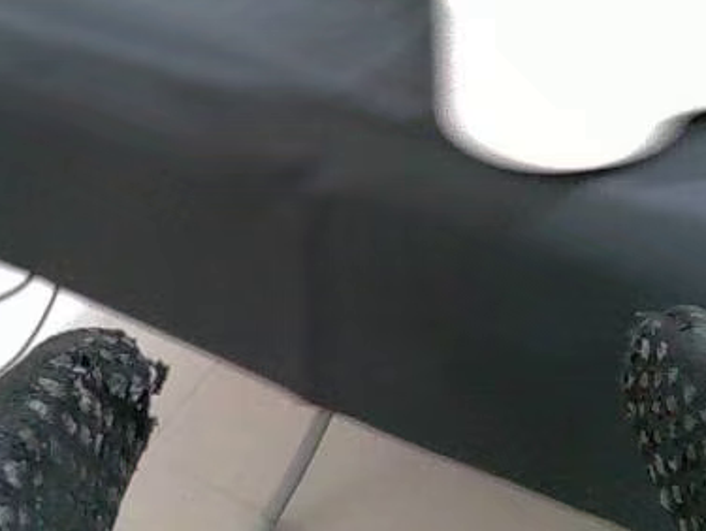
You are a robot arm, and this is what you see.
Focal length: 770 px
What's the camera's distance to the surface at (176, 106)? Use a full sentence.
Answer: The surface at (176, 106) lies at roughly 23.9cm from the camera.
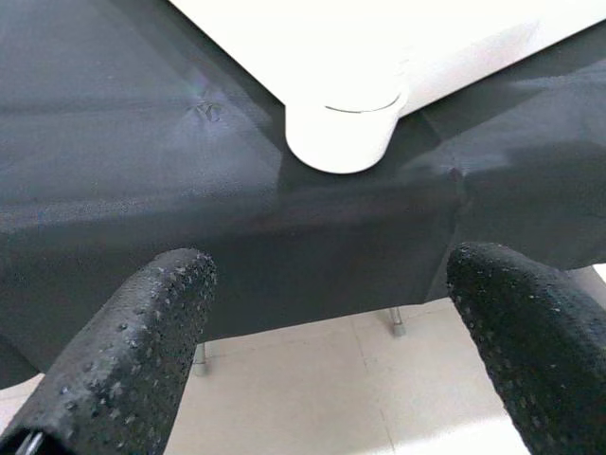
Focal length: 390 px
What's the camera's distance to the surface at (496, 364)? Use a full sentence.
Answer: The surface at (496, 364) lies at roughly 7.9cm from the camera.
